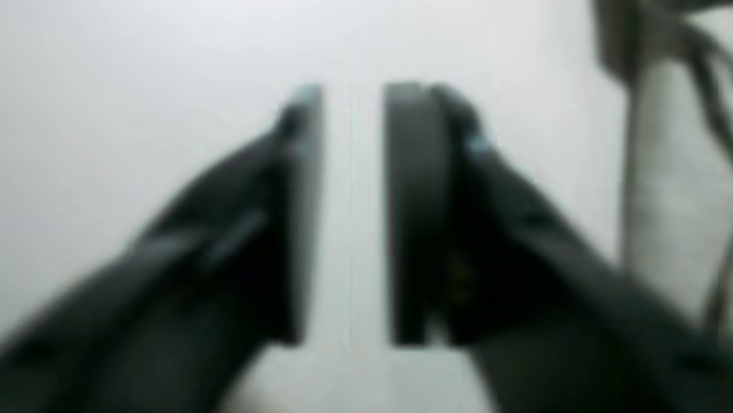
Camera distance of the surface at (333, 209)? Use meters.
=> 0.196 meters.
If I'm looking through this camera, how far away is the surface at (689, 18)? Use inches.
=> 9.3 inches.
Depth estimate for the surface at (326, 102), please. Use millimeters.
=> 195 millimeters.
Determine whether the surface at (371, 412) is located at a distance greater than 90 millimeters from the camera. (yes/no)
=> Yes.
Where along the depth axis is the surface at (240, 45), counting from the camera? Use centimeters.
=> 18.4 centimeters.
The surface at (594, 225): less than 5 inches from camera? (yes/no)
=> No.
